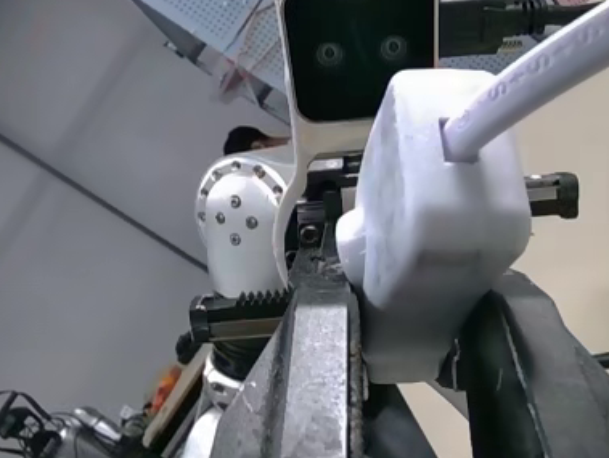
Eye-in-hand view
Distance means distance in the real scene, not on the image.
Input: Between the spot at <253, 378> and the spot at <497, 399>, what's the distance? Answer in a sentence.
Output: The 3D distance between the spot at <253, 378> and the spot at <497, 399> comes to 1.1 in.
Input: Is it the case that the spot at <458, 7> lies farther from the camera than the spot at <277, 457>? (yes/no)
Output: yes
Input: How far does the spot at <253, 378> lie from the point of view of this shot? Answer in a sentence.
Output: The distance between the lens and the spot at <253, 378> is 2.8 in.
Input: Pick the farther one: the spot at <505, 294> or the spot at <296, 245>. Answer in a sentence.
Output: Seen from the camera, of the spot at <505, 294> and the spot at <296, 245> the further one is the spot at <296, 245>.
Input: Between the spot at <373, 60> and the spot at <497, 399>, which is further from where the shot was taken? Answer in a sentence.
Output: From the camera's viewpoint, the farther of the spot at <497, 399> and the spot at <373, 60> is the spot at <373, 60>.
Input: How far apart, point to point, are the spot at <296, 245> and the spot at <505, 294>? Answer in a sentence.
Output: The straight-line distance between the spot at <296, 245> and the spot at <505, 294> is 4.6 in.
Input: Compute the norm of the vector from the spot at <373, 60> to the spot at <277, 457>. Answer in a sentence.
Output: Measured in 3D, the distance from the spot at <373, 60> to the spot at <277, 457> is 5.4 in.
